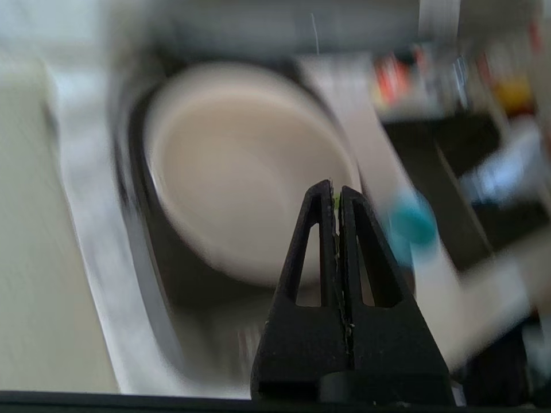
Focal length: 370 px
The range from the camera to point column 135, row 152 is thirty-seven centimetres.
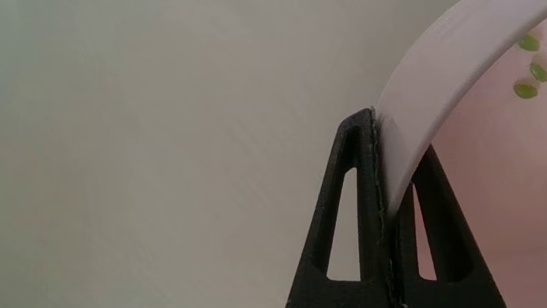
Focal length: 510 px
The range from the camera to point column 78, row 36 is fifty-four centimetres.
